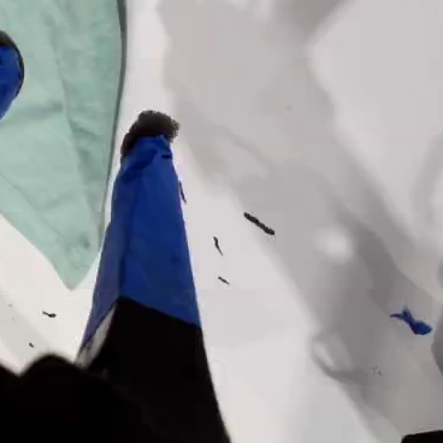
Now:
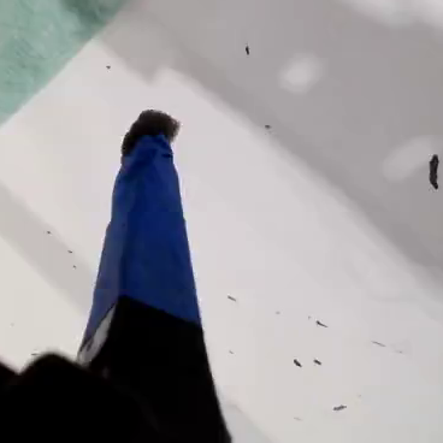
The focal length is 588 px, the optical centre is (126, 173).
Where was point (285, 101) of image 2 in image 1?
[118, 134]
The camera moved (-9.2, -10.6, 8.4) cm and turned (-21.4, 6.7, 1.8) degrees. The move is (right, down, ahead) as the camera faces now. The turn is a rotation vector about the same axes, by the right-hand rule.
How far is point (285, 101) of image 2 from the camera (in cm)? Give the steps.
Match in image 1: (118, 134)
Lens distortion: small
Corrected for the turn = (118, 134) rotated by (21.4, -6.7, -1.8) degrees = (38, -104)
Disparity in x = 38 - 285 = -247 px
Pixels from centre = 38 - 126 = -88 px
Depth = (focal length · move right - pixels from centre · move ahead) / disparity = (588 · (-9.2) - (-88) · 8.4) / (-247) = (-5409.6 - (-739.2)) / (-247) = -4670.4 / (-247) = 18.9 cm
